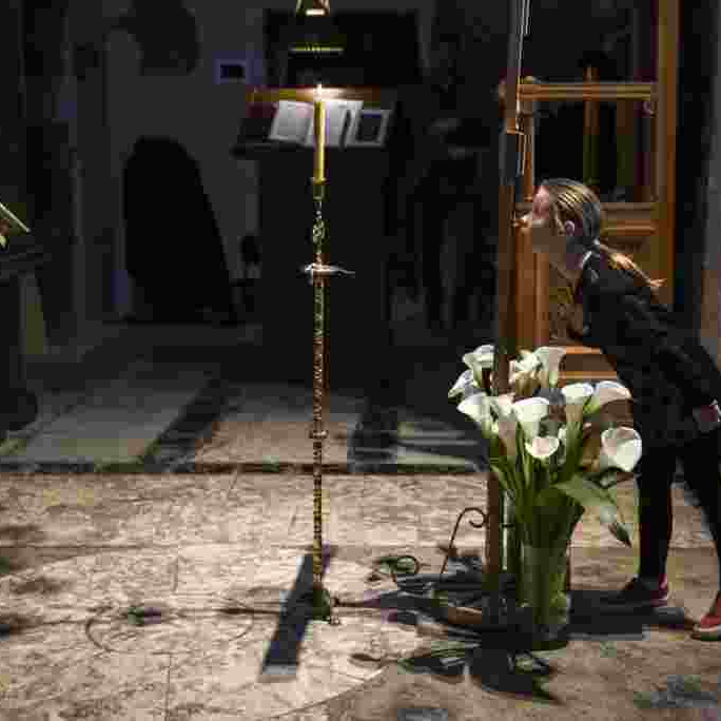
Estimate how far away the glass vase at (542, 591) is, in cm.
405.5
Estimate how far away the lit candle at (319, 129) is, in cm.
415.2
